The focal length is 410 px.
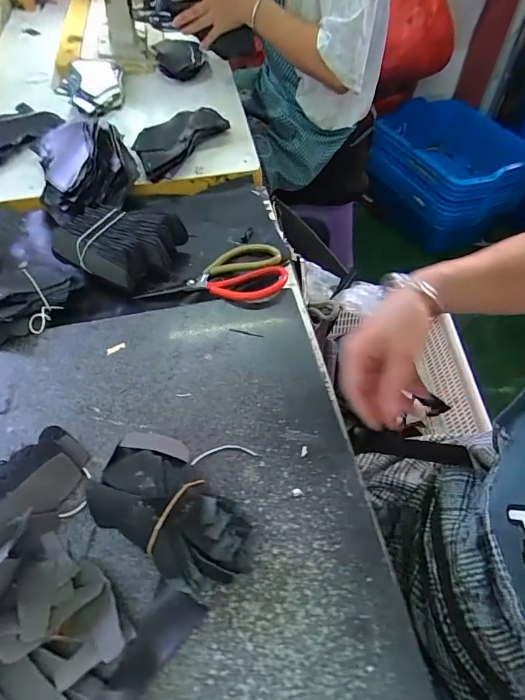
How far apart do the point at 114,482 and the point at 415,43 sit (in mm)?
1749

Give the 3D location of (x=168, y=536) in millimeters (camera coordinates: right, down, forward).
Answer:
(-69, 138, 303)

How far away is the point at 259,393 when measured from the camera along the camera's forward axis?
0.42 m

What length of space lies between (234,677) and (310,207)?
3.575 feet

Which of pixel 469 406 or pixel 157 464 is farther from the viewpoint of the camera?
pixel 469 406

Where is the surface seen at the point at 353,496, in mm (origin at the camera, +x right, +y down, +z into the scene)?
(81, 129, 362)

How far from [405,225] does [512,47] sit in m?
0.69

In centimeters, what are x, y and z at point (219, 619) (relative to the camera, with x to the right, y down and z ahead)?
(-3.3, 20.5, 31.1)

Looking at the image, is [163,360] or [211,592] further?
[163,360]

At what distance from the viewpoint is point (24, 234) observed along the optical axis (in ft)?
2.01

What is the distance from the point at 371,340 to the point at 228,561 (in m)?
0.22

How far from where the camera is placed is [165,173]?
25.11 inches

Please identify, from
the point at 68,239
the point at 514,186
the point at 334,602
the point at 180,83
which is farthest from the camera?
the point at 514,186

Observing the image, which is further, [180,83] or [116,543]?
[180,83]

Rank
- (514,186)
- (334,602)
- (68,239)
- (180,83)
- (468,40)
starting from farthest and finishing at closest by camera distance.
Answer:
(468,40), (514,186), (180,83), (68,239), (334,602)

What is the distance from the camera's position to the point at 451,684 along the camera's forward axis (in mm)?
362

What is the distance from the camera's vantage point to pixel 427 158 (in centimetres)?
167.5

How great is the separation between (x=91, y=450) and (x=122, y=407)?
50 mm

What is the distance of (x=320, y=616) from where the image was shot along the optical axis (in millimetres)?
311

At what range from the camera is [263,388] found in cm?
42.8

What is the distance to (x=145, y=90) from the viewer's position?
0.86 m

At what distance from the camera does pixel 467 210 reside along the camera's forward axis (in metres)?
1.49

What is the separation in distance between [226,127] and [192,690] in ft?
2.46
